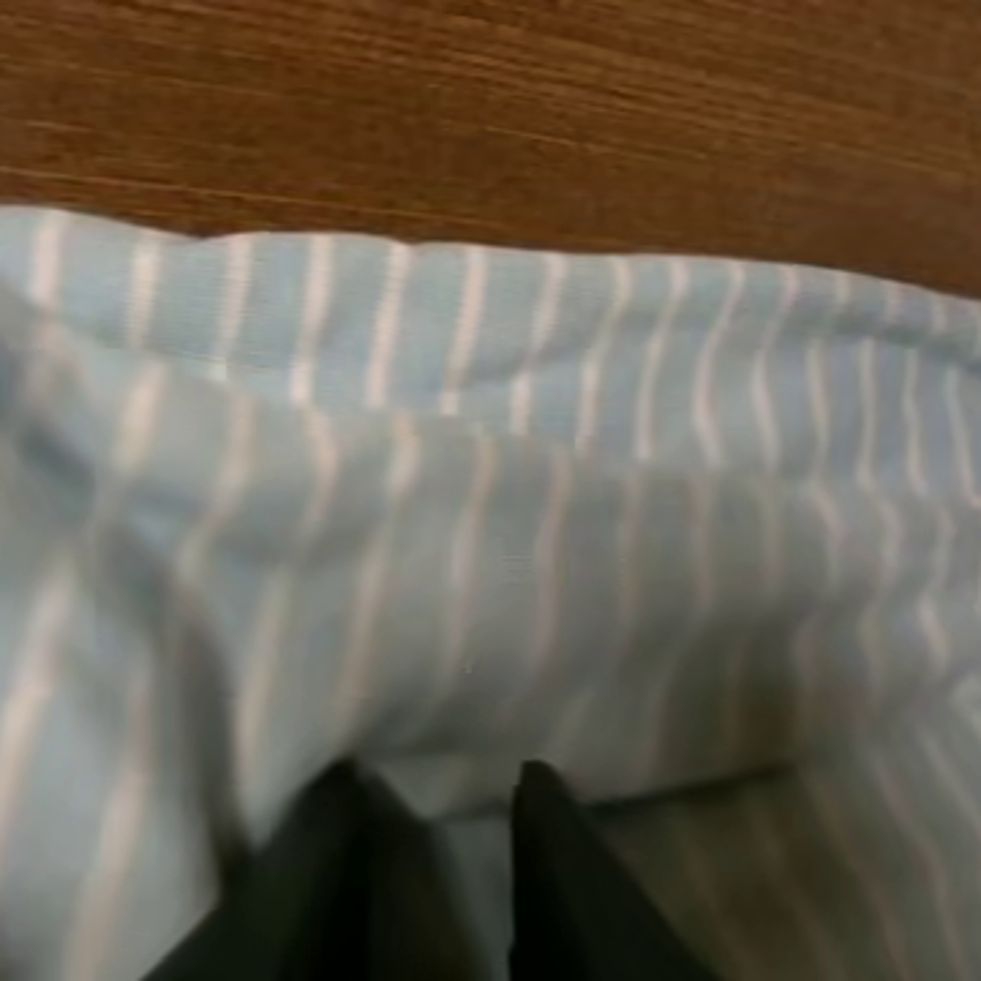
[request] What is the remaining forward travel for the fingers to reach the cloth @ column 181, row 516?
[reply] I'd say 1.8 centimetres.
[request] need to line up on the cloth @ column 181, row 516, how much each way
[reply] It needs 2.9 centimetres left and 2.6 centimetres up.
